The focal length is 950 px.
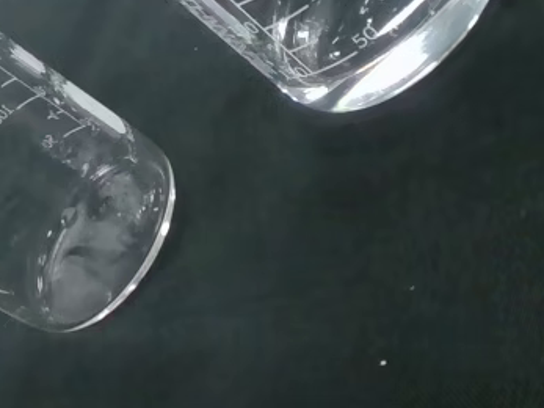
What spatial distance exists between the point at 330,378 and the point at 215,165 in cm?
8.4

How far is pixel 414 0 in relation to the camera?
0.212 metres

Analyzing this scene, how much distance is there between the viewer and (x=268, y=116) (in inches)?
9.97

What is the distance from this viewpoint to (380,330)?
0.625 feet

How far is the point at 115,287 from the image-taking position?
251 mm

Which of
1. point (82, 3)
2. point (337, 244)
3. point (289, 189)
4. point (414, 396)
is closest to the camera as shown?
point (414, 396)

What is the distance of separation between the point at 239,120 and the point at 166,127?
0.109ft

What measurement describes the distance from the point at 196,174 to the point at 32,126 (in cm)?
5.0

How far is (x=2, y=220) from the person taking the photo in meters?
0.231

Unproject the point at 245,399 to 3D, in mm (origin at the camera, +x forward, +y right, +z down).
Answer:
(205, -6, 42)

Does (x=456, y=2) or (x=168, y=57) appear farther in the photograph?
(x=168, y=57)

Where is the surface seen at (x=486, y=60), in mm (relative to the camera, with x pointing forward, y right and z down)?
(210, 46, -31)

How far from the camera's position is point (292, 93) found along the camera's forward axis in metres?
0.238

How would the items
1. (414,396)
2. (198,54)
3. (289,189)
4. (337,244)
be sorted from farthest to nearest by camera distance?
(198,54) > (289,189) > (337,244) > (414,396)

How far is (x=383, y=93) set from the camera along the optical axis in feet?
0.735

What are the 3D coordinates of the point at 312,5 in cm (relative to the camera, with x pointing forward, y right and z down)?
(20.9, 0.9, -4.3)

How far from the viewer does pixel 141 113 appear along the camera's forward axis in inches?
11.84

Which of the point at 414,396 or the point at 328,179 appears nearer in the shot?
the point at 414,396

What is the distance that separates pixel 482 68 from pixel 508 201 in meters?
0.037

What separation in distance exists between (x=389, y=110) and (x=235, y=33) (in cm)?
3.9

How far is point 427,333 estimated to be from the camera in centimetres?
18.2

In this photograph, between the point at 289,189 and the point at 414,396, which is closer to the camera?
the point at 414,396

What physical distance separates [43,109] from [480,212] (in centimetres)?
10.9
